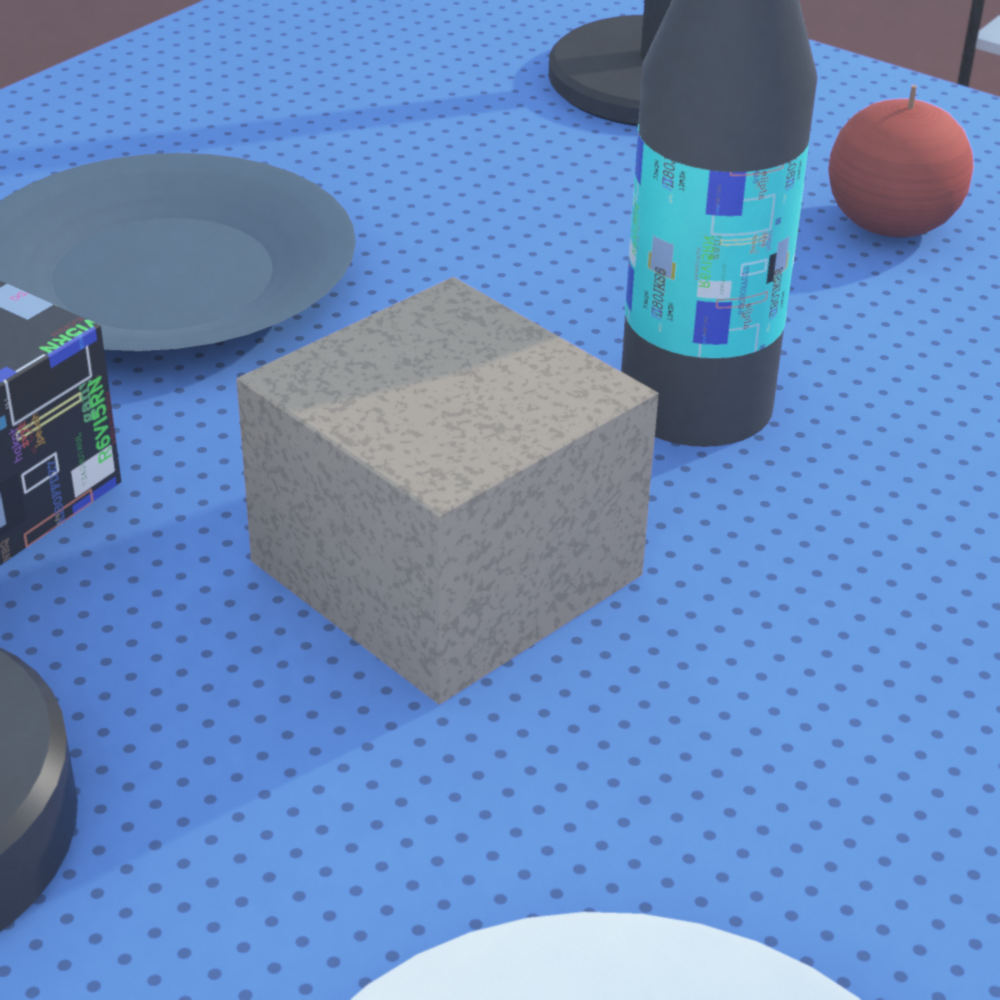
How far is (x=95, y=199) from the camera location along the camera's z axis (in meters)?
0.816

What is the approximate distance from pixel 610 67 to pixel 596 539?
1.300 feet

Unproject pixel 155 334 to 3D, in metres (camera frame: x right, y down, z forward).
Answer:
(-0.136, -0.065, 0.732)

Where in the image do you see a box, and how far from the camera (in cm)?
(446, 482), 54.9 cm

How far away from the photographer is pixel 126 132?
35.08 inches

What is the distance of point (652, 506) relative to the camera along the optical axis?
668mm

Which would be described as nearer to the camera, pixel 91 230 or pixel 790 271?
pixel 790 271

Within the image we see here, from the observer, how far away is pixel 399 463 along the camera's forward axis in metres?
0.556

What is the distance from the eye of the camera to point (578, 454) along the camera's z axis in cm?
57.4

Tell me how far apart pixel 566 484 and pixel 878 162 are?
0.290 m

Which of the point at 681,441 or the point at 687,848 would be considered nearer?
the point at 687,848

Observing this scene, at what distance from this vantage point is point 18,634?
60.7 centimetres

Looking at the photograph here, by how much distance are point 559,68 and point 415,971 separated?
0.562m

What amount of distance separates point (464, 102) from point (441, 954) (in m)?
0.543

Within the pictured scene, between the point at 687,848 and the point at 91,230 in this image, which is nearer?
the point at 687,848

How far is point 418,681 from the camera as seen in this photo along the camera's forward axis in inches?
23.12

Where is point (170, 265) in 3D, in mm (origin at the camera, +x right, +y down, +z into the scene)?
(-140, -99, 786)

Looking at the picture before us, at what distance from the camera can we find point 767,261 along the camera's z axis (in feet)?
2.144
